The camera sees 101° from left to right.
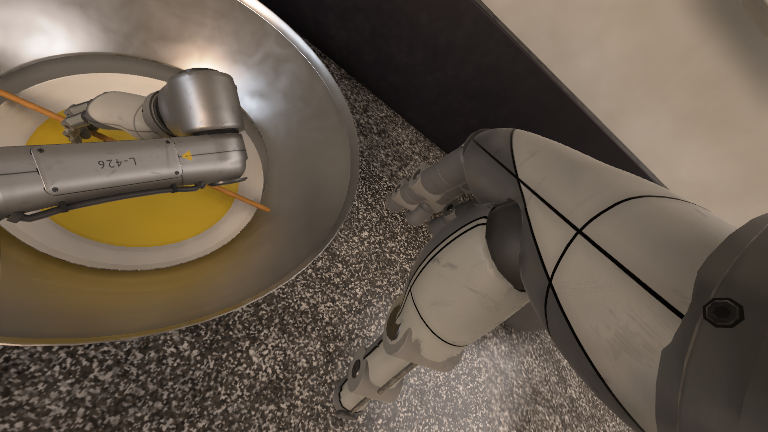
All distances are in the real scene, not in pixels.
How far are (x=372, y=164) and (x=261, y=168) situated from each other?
1.184 feet

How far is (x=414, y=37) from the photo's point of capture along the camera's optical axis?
0.937 m

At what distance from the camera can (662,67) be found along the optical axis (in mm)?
1219

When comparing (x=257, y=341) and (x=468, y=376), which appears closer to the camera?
(x=257, y=341)

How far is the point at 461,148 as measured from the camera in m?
0.143

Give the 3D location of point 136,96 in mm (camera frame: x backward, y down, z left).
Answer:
(-453, -169, 350)

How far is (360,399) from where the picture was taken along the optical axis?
0.457ft

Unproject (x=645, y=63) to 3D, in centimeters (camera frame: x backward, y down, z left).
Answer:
(-122.6, -58.5, -100.3)

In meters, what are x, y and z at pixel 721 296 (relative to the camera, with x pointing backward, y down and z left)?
(-0.042, 0.010, -0.044)

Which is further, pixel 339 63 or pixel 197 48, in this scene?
pixel 339 63

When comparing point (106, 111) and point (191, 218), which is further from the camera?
point (191, 218)

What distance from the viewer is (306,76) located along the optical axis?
0.782 meters

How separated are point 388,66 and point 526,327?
90.7 cm

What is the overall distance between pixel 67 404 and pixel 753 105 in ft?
6.907

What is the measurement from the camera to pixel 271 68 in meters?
0.775

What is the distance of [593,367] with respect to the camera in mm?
58

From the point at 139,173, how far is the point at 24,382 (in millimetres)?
357

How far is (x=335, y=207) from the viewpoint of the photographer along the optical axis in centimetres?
64.7

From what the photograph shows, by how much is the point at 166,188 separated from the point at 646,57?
1.608 metres

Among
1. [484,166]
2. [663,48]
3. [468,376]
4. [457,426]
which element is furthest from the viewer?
[663,48]

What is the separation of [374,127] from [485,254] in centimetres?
100.4

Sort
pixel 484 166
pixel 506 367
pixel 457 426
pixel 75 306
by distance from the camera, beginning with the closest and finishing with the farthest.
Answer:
pixel 484 166
pixel 75 306
pixel 457 426
pixel 506 367

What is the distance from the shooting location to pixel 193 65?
74.9cm
